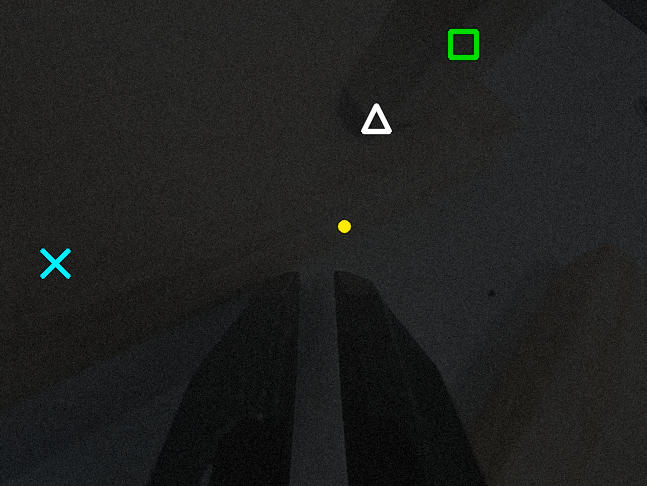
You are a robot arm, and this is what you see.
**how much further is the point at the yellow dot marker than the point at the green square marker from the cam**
2.9 cm

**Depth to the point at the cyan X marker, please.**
6.9 cm

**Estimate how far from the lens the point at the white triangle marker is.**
9.9 cm

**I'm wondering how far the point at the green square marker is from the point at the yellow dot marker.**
5.6 cm

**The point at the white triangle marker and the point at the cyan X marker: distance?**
9.5 cm

